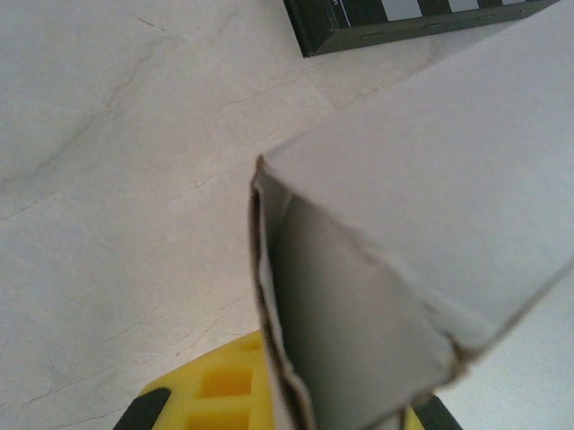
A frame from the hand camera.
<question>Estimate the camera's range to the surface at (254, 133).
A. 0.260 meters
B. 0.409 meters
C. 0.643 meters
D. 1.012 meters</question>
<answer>A</answer>
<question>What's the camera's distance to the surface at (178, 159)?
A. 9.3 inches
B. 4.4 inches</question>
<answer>A</answer>
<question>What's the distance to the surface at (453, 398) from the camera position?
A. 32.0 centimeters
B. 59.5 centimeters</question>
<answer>A</answer>
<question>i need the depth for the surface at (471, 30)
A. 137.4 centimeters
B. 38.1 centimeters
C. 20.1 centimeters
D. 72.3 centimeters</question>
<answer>B</answer>
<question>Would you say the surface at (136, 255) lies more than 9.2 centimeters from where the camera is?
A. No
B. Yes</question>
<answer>B</answer>
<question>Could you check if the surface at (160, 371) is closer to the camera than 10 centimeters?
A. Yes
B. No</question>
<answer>B</answer>
